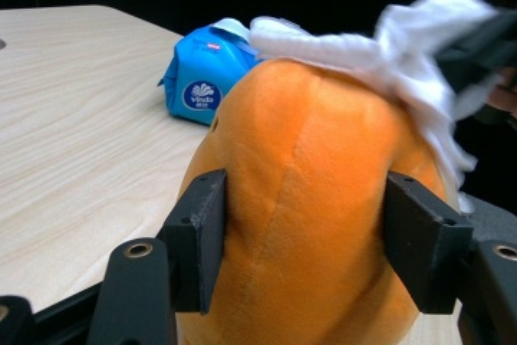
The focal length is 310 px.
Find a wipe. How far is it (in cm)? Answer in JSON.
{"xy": [387, 59], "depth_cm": 9.0}
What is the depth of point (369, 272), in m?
0.085
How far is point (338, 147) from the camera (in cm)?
8.3
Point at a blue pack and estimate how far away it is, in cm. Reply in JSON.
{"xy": [214, 59], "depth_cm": 27.6}
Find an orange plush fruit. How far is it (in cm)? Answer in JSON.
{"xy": [309, 138], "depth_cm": 8.3}
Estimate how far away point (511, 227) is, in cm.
147.9
